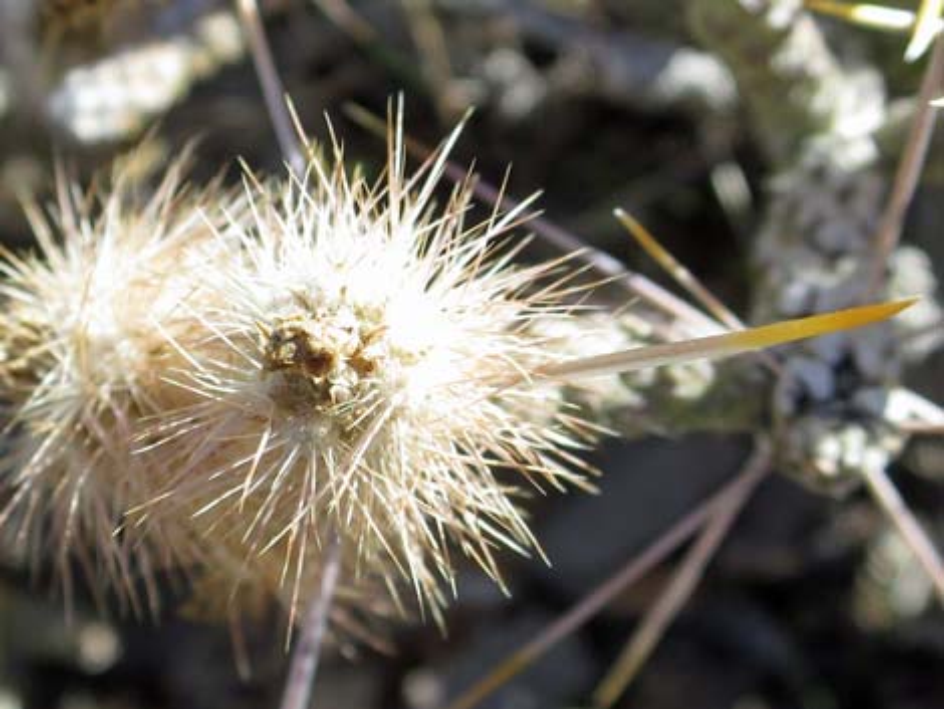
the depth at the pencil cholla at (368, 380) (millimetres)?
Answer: The depth is 100 mm.
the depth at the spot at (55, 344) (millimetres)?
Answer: The depth is 113 mm.
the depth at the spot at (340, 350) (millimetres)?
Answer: The depth is 99 mm.
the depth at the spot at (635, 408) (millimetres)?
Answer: The depth is 118 mm.
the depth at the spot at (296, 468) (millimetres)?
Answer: The depth is 104 mm.
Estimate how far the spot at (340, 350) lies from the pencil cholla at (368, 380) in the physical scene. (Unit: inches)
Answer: About 0.1 in, straight-line.
